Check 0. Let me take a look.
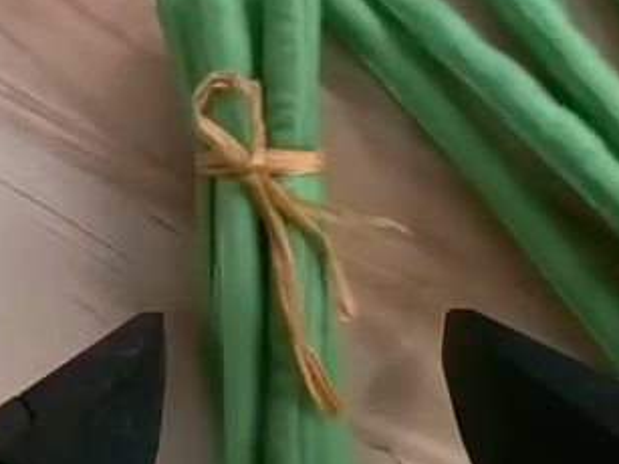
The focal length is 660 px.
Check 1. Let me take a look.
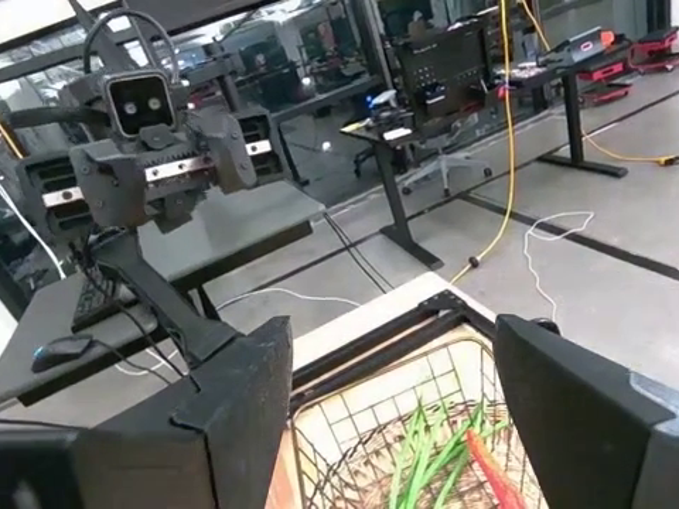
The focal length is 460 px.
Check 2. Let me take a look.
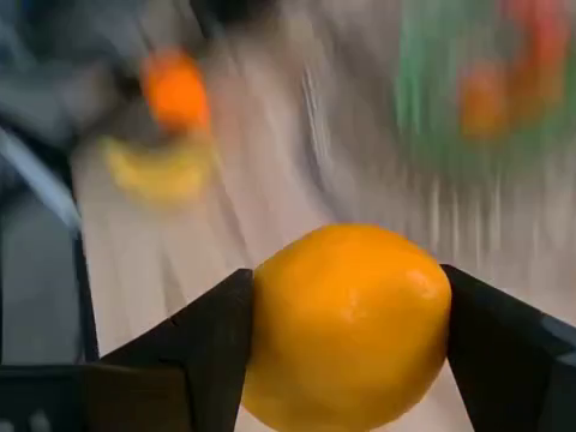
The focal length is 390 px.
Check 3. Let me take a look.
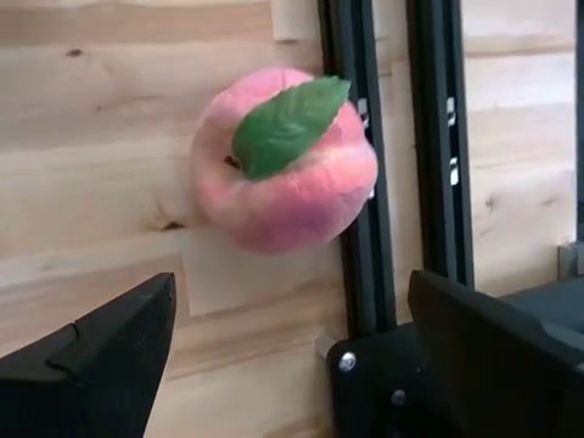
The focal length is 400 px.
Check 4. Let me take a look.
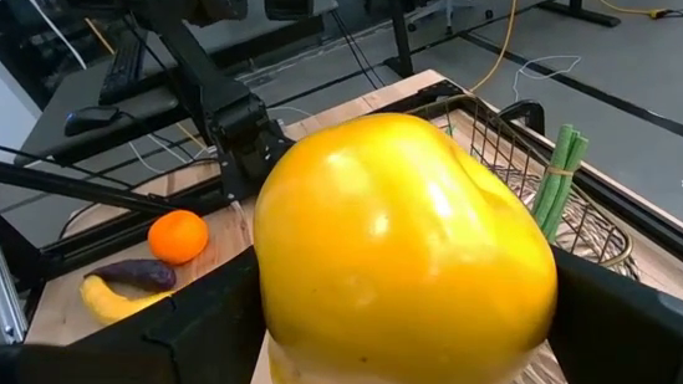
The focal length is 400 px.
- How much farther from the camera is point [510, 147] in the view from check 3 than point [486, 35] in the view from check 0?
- 15.7 centimetres.
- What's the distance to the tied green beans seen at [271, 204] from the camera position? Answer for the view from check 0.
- 8.9 centimetres.
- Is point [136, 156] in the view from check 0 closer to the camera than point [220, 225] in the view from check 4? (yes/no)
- Yes.
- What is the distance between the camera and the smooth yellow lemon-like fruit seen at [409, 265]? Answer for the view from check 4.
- 7.4 centimetres.
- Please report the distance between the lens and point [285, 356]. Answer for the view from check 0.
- 9.3 centimetres.
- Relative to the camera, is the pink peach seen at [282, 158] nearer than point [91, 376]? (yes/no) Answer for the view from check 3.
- No.
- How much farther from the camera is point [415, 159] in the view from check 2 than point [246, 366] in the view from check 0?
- 26.8 centimetres.
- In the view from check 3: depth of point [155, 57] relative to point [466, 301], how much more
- 9.0 centimetres.
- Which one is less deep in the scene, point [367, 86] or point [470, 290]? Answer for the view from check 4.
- Point [470, 290].
